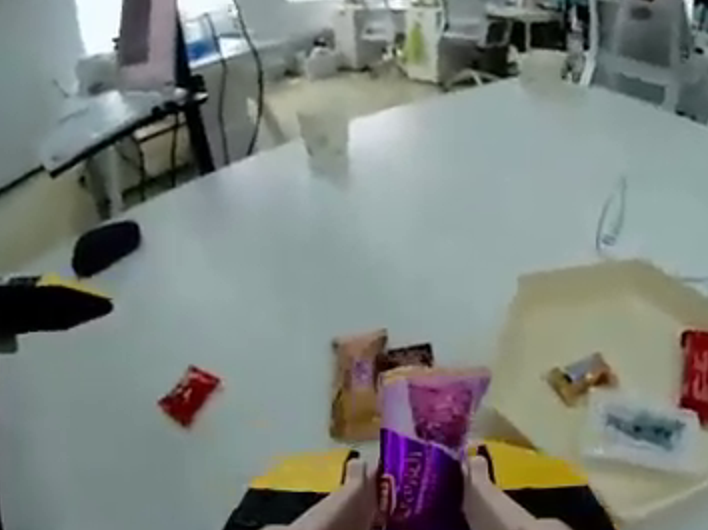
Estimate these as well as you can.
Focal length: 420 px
how much further back is the beige tray at column 543, row 297 compared to the spot at column 225, row 507
I need it in centimeters. A rough figure will do. Just the number.
8

how much further back is the paper cup at column 327, row 137 compared to the white-blue packet at column 643, row 427
I need it in centimeters. A rough figure will do. Just the number.
34

how much further back is the red packet at column 703, row 373 compared to the purple snack packet at column 425, row 477
I need it in centimeters. A rough figure will do. Just the number.
11

